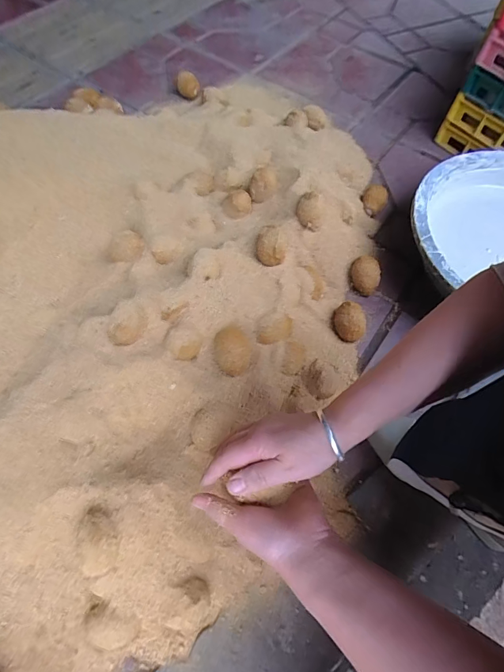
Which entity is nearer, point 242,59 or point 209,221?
point 209,221

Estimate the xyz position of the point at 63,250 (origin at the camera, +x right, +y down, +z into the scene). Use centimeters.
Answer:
(-30.9, -13.9, 62.1)

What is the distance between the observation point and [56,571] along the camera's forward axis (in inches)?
17.13

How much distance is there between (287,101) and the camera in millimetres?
925

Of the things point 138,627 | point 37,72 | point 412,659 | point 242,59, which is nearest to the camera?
point 412,659

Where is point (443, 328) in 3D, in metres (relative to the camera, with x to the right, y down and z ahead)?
(0.170, -0.007, 0.338)

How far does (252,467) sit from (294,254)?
0.401 meters

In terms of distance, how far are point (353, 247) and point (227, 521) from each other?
1.708ft

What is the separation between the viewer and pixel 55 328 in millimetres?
564

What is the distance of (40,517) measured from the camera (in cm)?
42.2

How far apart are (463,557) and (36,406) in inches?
25.89

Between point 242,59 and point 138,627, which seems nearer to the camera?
point 138,627

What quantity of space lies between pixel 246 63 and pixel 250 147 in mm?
480

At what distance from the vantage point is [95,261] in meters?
0.638

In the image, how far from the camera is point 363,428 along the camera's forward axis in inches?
13.37

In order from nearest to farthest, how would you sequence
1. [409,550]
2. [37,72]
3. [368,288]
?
[409,550]
[368,288]
[37,72]

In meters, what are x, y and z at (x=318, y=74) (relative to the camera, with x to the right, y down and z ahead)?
(0.173, -0.685, 0.993)

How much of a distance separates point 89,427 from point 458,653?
403 mm

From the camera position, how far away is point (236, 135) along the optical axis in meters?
0.743

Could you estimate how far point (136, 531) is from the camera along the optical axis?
0.409 meters

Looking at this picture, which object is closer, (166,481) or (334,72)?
(166,481)

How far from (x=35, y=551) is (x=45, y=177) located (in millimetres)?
535

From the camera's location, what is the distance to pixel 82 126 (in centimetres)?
68.4
